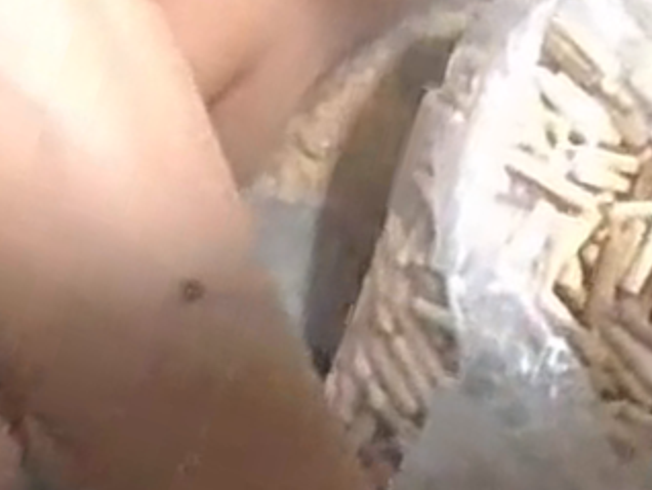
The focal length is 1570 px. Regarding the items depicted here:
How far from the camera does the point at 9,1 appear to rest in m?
0.281

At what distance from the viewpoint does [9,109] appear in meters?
0.280

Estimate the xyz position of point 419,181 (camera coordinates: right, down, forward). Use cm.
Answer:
(3.9, -2.7, 65.9)

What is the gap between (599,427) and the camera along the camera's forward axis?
2.008 ft

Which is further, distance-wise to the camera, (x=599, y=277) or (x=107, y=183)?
(x=599, y=277)

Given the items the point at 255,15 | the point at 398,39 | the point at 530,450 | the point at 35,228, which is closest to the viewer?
the point at 35,228

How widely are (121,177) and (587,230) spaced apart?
0.381 meters

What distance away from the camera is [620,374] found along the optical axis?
631 mm

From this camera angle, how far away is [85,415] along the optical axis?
307 millimetres

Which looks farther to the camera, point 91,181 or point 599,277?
point 599,277

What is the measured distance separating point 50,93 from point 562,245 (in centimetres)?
38.1

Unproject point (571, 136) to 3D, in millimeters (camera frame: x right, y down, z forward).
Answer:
(101, -45, 644)

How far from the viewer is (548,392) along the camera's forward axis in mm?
614

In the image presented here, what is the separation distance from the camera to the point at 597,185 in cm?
64.6

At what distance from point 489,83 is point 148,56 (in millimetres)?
378

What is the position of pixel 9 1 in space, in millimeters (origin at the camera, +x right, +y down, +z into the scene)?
(-56, -43, 281)

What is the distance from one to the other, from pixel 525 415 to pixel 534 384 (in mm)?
13

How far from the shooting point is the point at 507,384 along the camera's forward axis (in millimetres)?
611

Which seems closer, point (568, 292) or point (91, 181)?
point (91, 181)

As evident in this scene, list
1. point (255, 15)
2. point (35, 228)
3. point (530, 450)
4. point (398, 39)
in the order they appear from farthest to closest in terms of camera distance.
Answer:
point (398, 39), point (530, 450), point (255, 15), point (35, 228)

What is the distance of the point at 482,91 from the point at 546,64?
0.029 meters

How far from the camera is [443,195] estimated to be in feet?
2.126

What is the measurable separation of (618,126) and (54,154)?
410 millimetres
